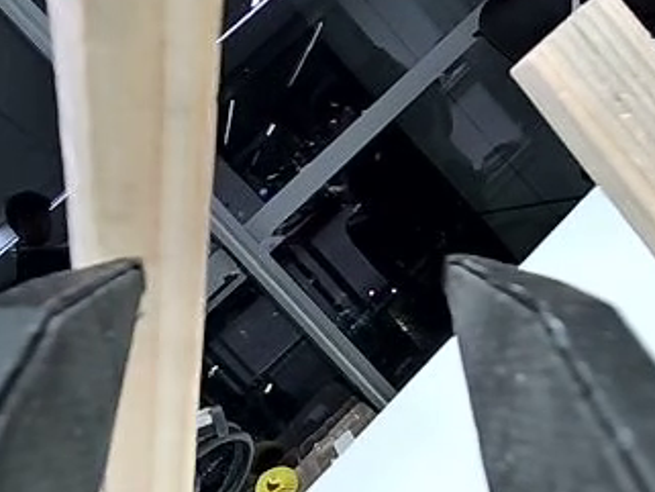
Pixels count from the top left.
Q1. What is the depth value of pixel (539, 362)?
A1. 2.8 in

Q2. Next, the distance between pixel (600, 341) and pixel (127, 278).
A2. 2.5 in

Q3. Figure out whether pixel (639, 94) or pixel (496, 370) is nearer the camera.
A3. pixel (496, 370)

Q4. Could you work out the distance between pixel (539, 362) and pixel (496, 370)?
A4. 0.5 in

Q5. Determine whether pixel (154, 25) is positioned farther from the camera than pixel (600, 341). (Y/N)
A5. Y

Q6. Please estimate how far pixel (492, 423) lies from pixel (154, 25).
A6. 3.3 in

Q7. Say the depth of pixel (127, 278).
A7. 3.6 in

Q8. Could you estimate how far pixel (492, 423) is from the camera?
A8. 3.4 in

